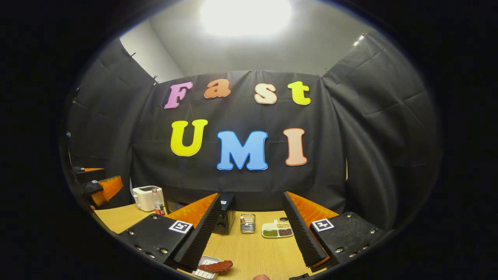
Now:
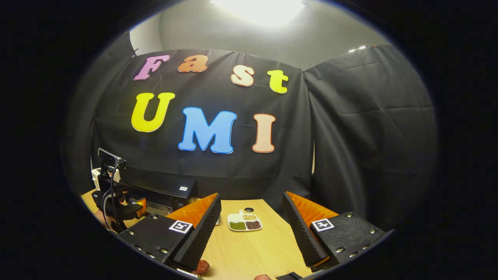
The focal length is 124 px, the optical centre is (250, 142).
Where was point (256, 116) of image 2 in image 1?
[285, 132]
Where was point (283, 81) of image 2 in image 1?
[304, 91]
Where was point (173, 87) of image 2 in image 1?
[204, 114]
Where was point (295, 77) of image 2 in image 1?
[315, 86]
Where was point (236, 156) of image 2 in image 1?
[271, 171]
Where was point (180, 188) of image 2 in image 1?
[220, 202]
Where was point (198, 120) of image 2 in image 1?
[232, 142]
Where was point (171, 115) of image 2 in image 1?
[207, 139]
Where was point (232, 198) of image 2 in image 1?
[269, 210]
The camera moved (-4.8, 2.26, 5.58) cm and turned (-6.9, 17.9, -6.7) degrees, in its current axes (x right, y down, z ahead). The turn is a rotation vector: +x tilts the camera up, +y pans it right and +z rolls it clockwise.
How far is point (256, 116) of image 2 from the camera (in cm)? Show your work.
In image 1: (285, 132)
Lens distortion: small
Without the rotation = (285, 132) rotated by (6.9, -17.9, 6.7) degrees = (247, 119)
Disparity in x = 247 - 256 = -9 px, too small to triangulate
Depth by eye: about 83.3 cm
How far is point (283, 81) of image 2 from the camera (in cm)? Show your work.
In image 1: (304, 91)
Lens distortion: too large to triangulate
Depth by eye: about 94.8 cm
